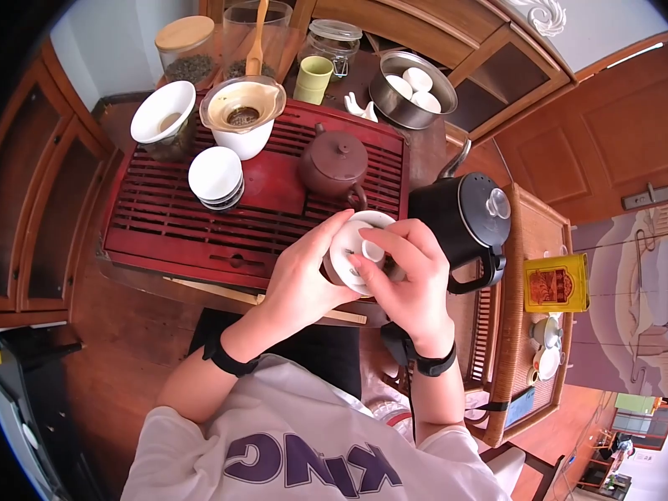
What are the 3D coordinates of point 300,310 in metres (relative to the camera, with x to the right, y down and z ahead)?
(-0.034, 0.059, 0.251)

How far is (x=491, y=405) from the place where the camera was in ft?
1.506

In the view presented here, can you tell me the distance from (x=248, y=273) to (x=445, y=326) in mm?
231

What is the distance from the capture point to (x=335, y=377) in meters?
0.434

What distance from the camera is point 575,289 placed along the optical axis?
0.371m

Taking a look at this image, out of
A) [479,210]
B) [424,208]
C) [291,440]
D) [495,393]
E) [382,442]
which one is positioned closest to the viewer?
[291,440]

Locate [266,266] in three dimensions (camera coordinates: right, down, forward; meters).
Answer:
(-0.080, 0.019, 0.296)

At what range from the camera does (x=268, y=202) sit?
311 millimetres

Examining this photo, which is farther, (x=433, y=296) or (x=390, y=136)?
(x=390, y=136)

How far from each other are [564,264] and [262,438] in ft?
2.132

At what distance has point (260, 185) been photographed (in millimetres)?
312

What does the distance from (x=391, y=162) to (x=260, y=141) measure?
19.4 centimetres

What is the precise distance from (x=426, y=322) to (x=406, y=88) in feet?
1.321

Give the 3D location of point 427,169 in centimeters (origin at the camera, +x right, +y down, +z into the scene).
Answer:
(17.3, -15.7, 44.7)

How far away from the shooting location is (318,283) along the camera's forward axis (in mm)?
252

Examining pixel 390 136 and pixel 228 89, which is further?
pixel 390 136

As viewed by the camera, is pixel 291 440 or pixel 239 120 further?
pixel 239 120

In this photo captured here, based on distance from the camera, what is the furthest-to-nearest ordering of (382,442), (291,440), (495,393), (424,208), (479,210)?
1. (495,393)
2. (424,208)
3. (479,210)
4. (382,442)
5. (291,440)

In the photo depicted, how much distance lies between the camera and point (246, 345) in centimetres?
25.1

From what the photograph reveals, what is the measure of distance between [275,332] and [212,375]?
93 mm

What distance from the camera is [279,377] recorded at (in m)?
0.337

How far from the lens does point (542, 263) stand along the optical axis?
0.457 m

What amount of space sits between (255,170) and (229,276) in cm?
13.9
